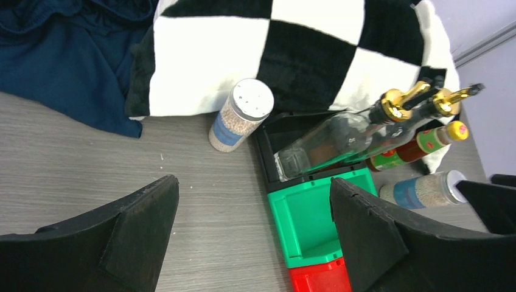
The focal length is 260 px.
From the wrist camera view, how far is the shaker jar at (429,191) from the fingertips? A rough figure will do. 44 cm.
